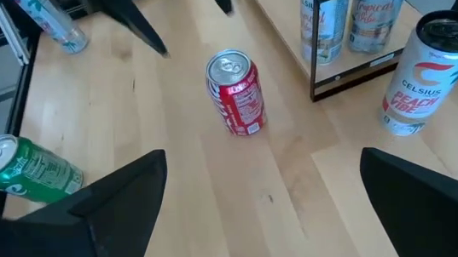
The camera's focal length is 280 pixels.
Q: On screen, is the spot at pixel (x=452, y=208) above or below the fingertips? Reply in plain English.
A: The spot at pixel (x=452, y=208) appears below the fingertips in the photo.
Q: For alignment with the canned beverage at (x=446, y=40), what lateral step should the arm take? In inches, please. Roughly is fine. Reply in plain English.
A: The arm's lateral step to align the jaws with the canned beverage at (x=446, y=40) is 7 inches right.
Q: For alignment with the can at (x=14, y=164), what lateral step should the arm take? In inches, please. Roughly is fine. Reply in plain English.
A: The arm's lateral step to align the jaws with the can at (x=14, y=164) is 11 inches left.
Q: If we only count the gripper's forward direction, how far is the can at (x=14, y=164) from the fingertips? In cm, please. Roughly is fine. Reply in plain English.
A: The remaining forward travel before the fingers are even with the can at (x=14, y=164) is 18 centimeters.
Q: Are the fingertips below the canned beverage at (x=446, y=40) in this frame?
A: Yes.
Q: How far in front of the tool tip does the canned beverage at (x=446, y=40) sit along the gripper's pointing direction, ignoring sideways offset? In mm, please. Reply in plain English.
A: Moving straight along its axis, the tool tip reaches the level of the canned beverage at (x=446, y=40) after 158 millimeters.
